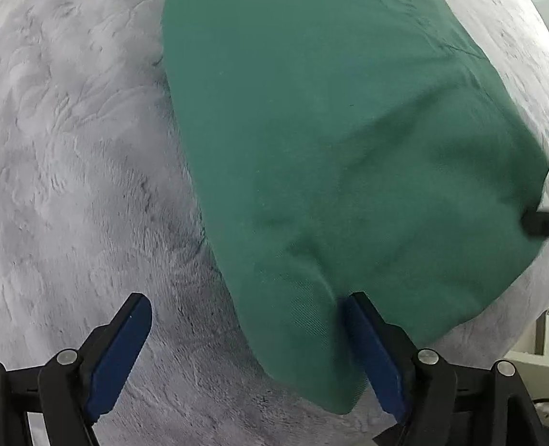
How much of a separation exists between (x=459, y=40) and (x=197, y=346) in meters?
0.31

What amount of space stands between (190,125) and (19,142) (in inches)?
4.88

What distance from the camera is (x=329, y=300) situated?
126 mm

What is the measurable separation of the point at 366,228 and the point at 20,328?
8.12 inches

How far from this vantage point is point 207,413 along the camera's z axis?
0.448ft

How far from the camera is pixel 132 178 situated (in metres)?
0.15

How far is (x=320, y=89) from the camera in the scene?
0.476ft

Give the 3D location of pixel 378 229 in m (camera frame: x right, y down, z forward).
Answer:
(0.054, 0.004, 0.145)

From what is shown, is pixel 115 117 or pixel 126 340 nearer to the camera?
pixel 126 340

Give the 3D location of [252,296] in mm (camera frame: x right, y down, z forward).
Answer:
(-9, 32, 125)

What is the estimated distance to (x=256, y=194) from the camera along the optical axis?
0.429ft

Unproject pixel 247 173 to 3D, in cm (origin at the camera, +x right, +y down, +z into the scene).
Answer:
(-1.2, -2.3, 13.2)

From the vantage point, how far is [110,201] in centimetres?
14.3

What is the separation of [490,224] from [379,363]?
14.2 centimetres

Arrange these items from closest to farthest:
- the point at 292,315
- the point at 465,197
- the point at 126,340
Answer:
the point at 126,340
the point at 292,315
the point at 465,197

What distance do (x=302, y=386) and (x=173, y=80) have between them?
173mm

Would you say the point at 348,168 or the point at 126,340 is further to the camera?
the point at 348,168

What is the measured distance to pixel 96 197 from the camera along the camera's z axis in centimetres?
14.1

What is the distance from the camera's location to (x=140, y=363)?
133mm

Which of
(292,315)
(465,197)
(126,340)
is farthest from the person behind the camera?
(465,197)

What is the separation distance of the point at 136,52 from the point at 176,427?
9.46 inches

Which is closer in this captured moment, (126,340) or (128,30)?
(126,340)

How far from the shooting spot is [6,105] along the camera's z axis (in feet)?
0.44
